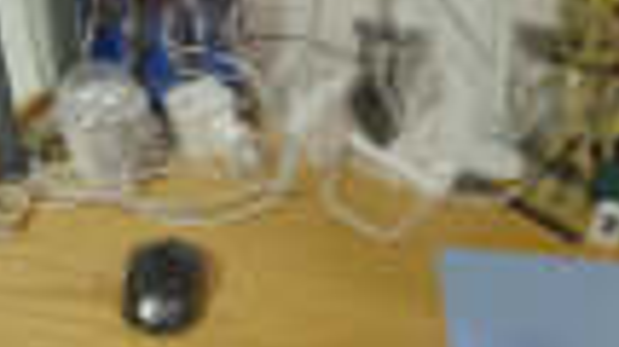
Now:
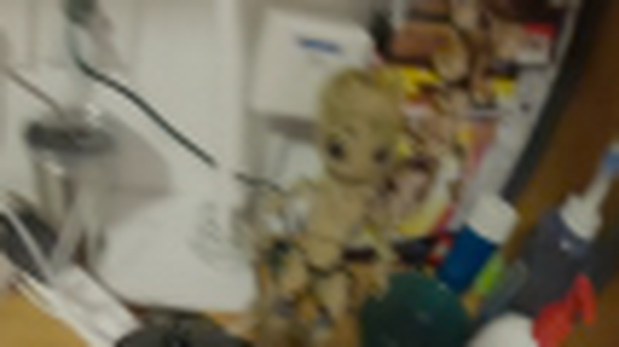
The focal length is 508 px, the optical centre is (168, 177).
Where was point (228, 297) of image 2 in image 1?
[505, 166]
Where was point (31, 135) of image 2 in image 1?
[360, 30]
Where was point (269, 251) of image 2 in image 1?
[535, 127]
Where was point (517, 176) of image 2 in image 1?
out of view
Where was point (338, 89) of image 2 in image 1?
out of view
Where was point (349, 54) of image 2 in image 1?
out of view
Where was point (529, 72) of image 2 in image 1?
out of view
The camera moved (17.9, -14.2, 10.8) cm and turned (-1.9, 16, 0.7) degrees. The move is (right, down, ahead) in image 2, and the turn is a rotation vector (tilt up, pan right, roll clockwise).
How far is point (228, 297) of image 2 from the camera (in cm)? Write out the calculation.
In image 1: (505, 166)
Lens distortion: too large to triangulate
Estimated depth ~ 45.5 cm
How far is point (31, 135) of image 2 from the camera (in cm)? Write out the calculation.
In image 1: (360, 30)
Lens distortion: too large to triangulate
Estimated depth ~ 42.6 cm
